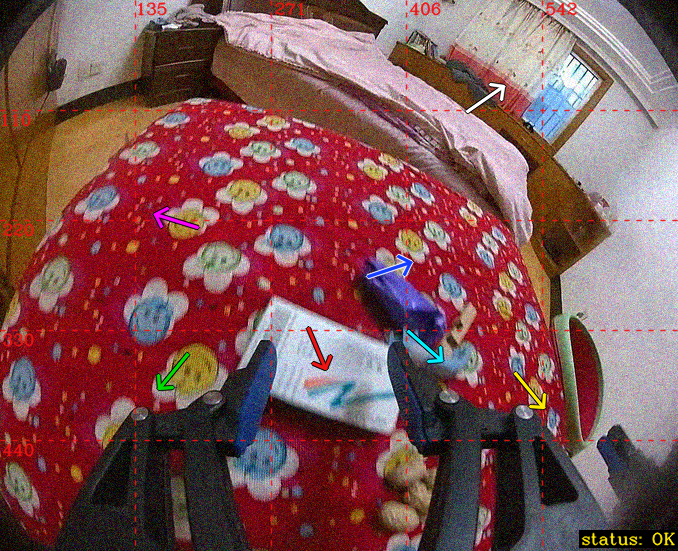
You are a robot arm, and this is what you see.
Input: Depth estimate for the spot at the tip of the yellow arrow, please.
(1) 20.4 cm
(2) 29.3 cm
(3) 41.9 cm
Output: 1
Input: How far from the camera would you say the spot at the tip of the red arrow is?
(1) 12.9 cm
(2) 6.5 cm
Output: 1
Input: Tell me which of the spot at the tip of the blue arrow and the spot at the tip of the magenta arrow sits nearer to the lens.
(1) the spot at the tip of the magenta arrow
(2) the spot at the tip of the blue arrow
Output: 1
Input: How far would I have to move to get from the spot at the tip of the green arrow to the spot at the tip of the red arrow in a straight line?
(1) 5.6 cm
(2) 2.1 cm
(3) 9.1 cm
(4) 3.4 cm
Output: 3
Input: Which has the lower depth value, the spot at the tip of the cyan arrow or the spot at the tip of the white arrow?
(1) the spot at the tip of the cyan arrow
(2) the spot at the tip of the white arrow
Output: 1
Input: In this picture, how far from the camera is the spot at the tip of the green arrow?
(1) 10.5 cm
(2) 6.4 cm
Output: 1
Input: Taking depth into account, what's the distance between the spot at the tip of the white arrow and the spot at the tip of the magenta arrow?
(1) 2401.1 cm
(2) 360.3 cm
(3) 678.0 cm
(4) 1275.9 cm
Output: 2
